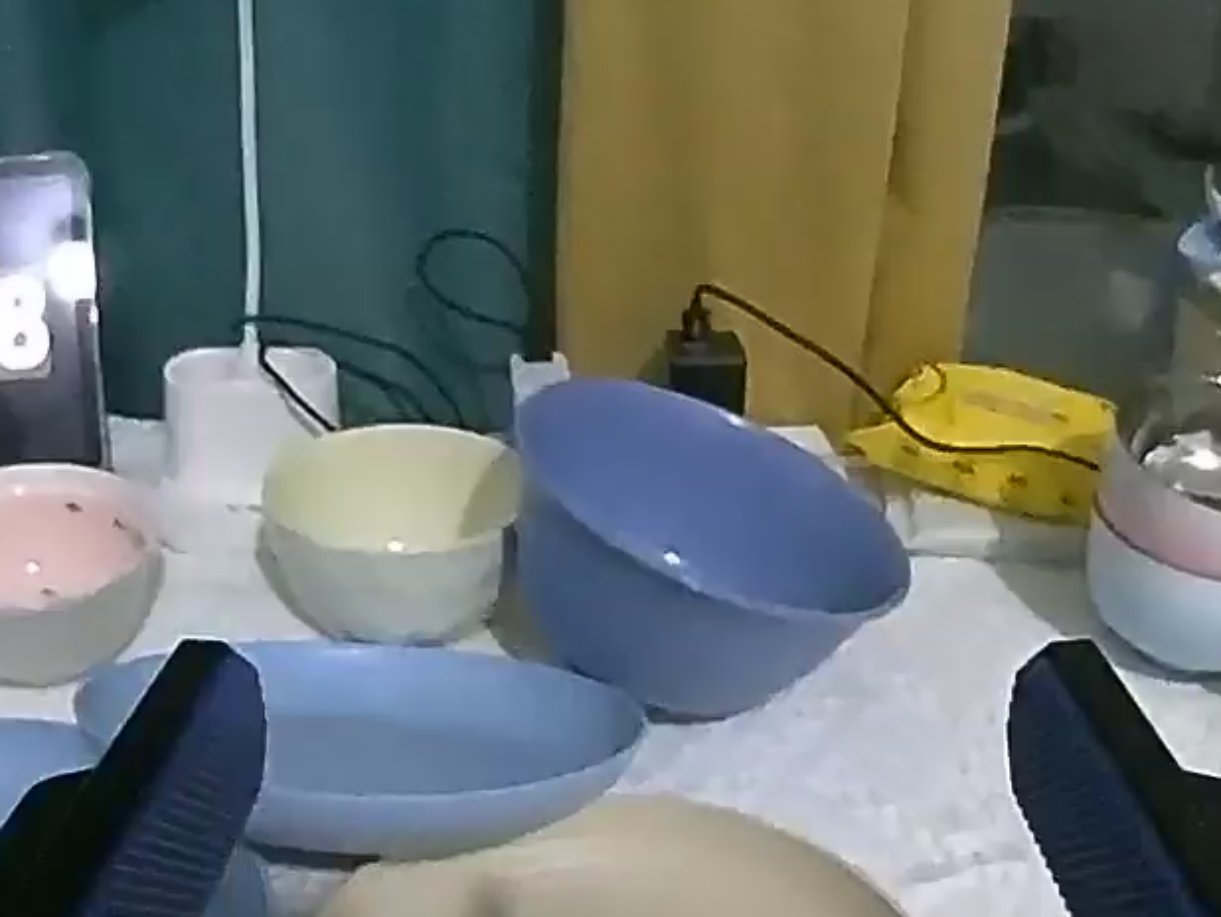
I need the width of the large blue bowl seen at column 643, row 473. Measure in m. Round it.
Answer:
0.12 metres
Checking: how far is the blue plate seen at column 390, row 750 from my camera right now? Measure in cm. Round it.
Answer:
44 centimetres
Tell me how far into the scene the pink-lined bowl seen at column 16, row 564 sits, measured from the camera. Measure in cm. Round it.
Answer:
50 centimetres
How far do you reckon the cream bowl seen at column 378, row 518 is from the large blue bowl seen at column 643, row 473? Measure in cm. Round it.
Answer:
13 centimetres
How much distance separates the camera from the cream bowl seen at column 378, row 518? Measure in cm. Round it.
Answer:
57 centimetres
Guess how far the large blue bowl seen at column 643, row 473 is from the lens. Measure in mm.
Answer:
530 millimetres
